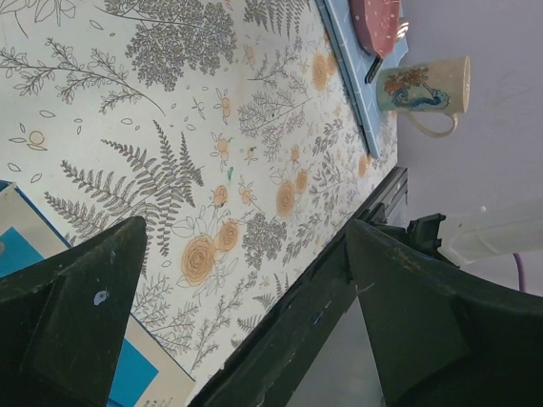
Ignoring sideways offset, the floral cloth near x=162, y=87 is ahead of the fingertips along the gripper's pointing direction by fourteen centimetres.
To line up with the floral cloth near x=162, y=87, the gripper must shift left.
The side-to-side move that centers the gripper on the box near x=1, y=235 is ten centimetres left.
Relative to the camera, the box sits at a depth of fifteen centimetres.
